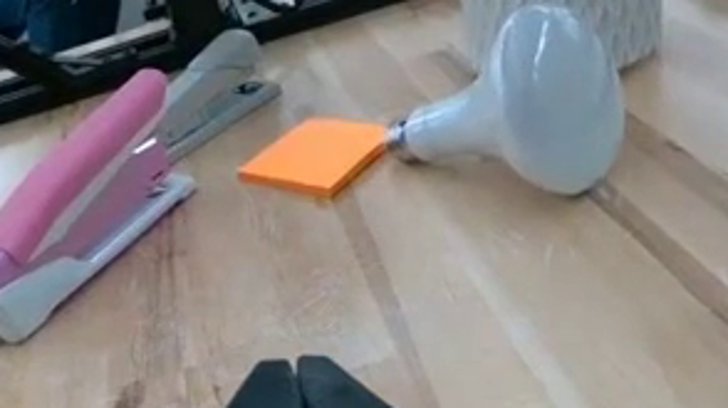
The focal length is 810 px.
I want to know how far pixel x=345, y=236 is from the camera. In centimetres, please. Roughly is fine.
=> 43
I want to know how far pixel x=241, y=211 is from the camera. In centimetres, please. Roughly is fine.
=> 47
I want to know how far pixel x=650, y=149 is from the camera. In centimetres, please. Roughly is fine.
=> 45
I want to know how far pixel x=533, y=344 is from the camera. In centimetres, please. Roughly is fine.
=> 34
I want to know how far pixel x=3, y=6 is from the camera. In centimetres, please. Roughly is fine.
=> 230
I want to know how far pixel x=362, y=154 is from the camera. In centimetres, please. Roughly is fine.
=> 49
